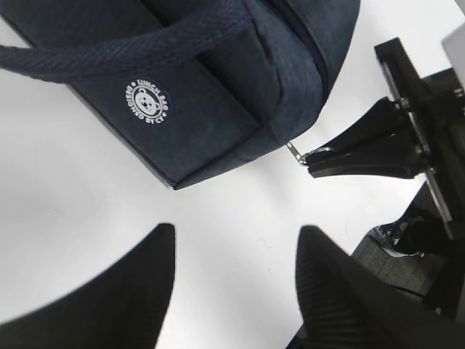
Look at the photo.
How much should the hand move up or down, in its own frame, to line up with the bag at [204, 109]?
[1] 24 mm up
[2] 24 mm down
1
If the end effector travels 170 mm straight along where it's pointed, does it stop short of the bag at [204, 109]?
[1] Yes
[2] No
2
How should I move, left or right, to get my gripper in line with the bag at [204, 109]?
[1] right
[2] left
2
